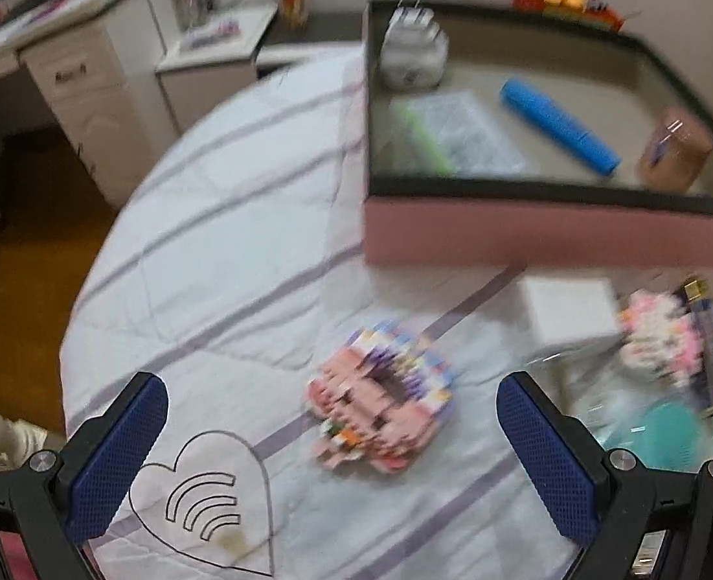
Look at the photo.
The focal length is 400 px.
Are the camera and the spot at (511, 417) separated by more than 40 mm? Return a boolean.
True
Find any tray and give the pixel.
(552, 232)
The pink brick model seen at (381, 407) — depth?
140 mm
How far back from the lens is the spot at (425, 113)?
208 mm
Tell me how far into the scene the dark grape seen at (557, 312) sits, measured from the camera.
I can't answer that: there isn't a dark grape in the photo.
